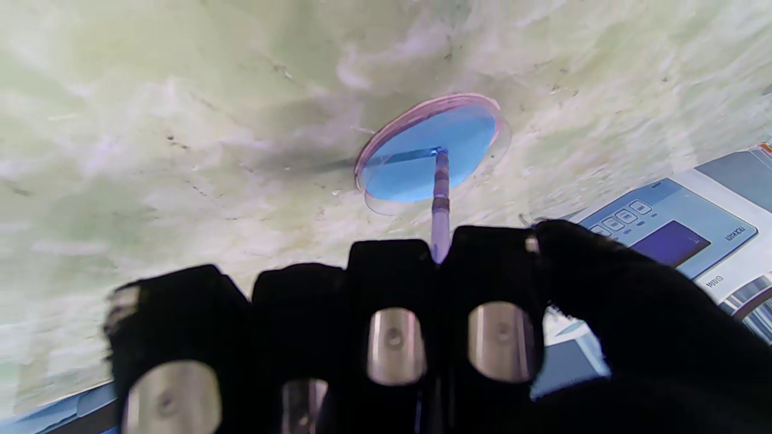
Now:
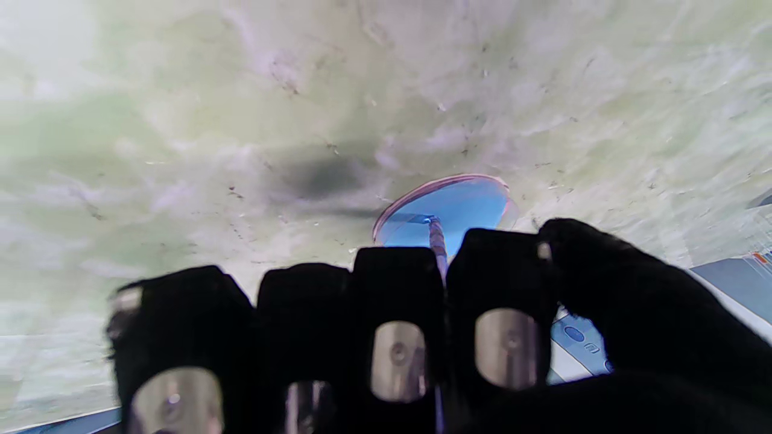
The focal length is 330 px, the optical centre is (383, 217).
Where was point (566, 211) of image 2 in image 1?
[569, 119]
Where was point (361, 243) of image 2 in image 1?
[344, 182]
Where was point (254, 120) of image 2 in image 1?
[166, 42]
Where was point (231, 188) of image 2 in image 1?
[170, 137]
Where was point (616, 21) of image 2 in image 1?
out of view
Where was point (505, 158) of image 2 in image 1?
[498, 60]
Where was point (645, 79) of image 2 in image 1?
out of view
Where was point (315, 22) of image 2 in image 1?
out of view
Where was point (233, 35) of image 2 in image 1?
out of view
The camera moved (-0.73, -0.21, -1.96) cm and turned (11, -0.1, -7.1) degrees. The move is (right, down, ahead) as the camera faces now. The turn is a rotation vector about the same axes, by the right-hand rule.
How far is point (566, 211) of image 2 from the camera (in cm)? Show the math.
In image 1: (569, 119)
Lens distortion: small
Without the rotation = (569, 119) rotated by (-11, 0.1, 7.1) degrees = (571, 207)
Disparity in x = 571 - 566 = 5 px, too small to triangulate
Estimated depth ≈ 24.3 cm
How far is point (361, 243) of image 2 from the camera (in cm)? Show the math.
In image 1: (344, 182)
Lens distortion: small
Without the rotation = (344, 182) rotated by (-11, 0.1, 7.1) degrees = (345, 241)
Disparity in x = 345 - 361 = -16 px
Pixels from centre = 345 - 383 = -38 px
Depth = (focal length × move right - pixels from centre × move ahead) / disparity = (330 × (-0.73) - (-38) × (-1.96)) / (-16) = (-240.9 - 74.48) / (-16) = -315.38 / (-16) = 19.7 cm
